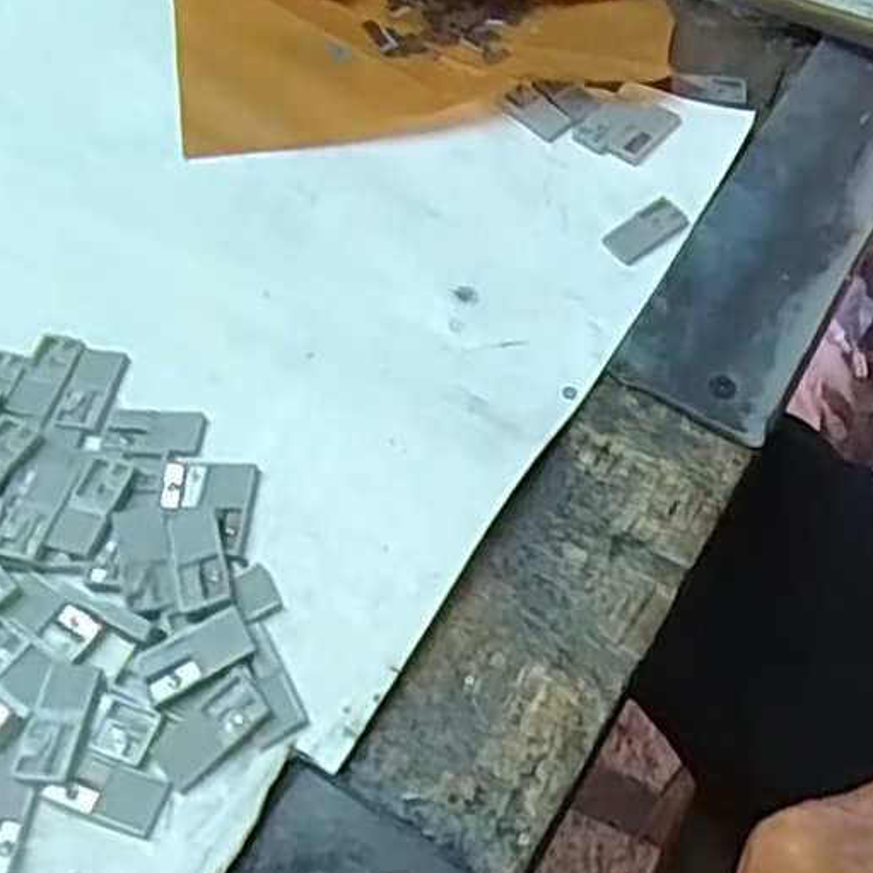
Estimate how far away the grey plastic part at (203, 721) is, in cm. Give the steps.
Endpoints: (162, 772), (259, 689)
Physical size: about 3.1 cm
Apparent size = sqrt((259 - 162)^2 + (772 - 689)^2) = 128 px
Focal length: about 1070 px
Distance = focal length * physical size / apparent size = 1070 * 3.1 / 128 = 25.9 cm
